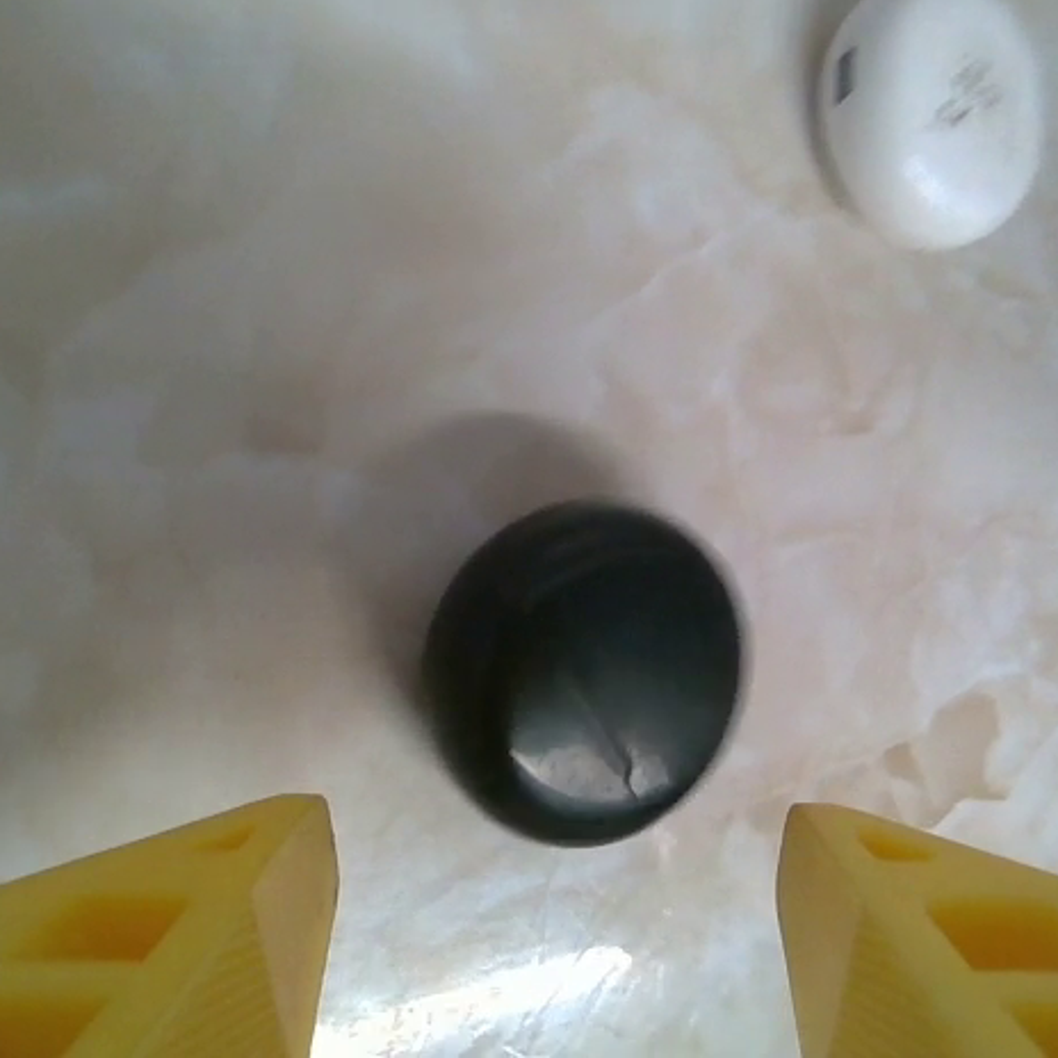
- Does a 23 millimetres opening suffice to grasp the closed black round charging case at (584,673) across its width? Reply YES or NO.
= NO
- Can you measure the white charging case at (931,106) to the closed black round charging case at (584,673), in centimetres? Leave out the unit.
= 11.6
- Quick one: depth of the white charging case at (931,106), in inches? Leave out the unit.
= 6.1
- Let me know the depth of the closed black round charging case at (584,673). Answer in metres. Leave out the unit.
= 0.120
